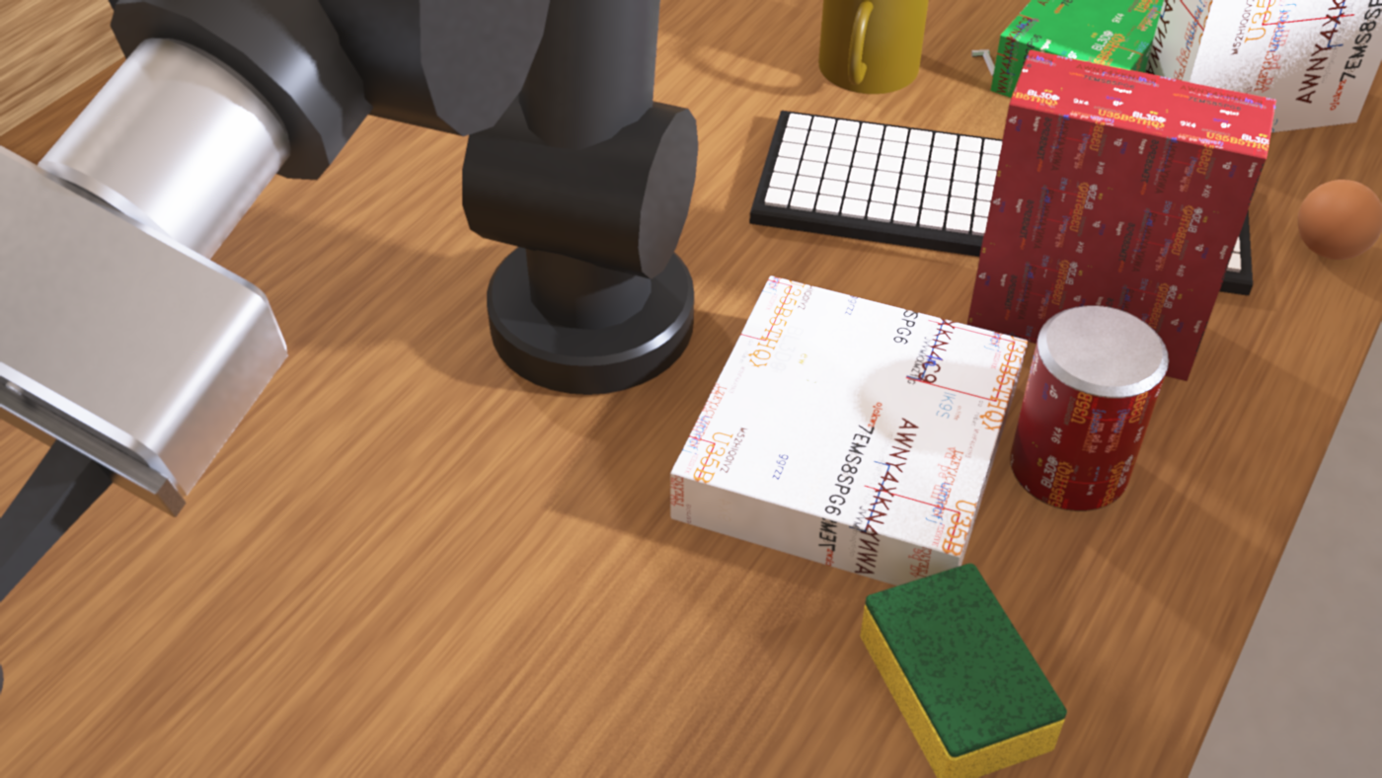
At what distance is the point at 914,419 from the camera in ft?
2.95

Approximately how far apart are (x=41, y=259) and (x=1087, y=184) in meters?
0.65

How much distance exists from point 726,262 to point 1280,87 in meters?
0.46

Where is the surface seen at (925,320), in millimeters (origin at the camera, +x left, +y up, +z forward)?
(-152, 45, 960)

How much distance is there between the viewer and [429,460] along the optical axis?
0.93 metres

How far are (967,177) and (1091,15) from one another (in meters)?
0.20

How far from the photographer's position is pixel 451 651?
32.91 inches

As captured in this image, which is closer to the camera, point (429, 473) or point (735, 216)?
point (429, 473)

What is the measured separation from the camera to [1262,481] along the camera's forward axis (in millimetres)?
924

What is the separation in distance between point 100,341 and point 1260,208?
3.013ft

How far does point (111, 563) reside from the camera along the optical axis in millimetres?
878

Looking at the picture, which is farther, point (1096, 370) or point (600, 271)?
point (600, 271)

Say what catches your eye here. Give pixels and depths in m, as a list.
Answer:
- sponge (960, 673): 0.782 m
- mug (872, 43): 1.174 m

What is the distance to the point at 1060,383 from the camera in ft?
2.75

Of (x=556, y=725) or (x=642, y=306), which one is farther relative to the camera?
(x=642, y=306)

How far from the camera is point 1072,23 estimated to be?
3.884ft

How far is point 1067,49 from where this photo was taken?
115.8cm

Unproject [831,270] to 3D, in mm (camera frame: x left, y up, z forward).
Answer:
(-101, 85, 1060)
